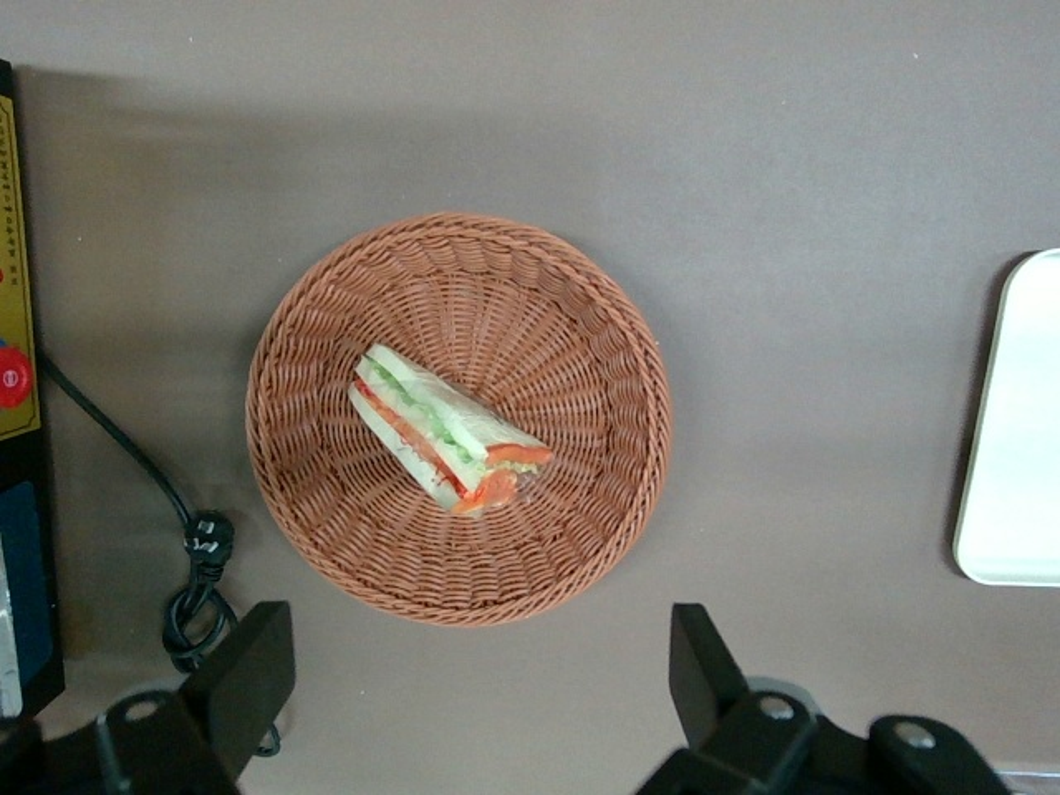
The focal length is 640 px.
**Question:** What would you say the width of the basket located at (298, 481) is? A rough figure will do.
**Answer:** 29 centimeters

